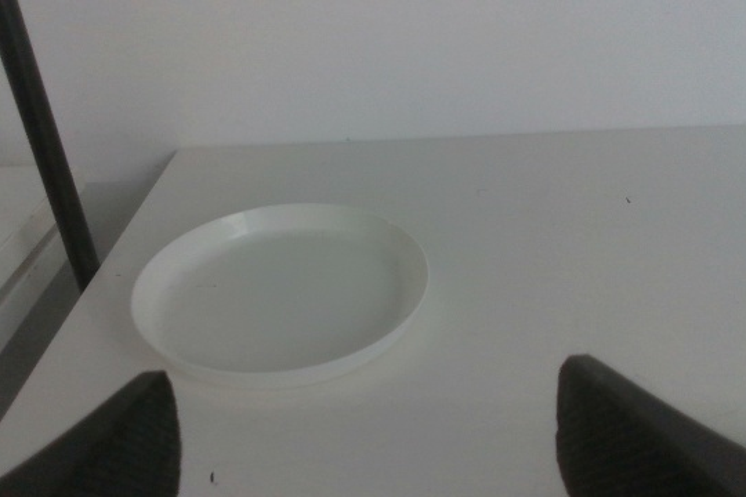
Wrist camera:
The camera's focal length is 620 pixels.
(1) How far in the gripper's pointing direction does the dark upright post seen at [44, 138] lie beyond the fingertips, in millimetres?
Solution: Looks like 346 millimetres.
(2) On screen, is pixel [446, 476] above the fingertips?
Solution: No.
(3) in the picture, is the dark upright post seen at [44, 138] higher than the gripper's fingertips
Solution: Yes.
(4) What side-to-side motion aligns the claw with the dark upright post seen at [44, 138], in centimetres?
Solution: It's 22.2 centimetres to the left.
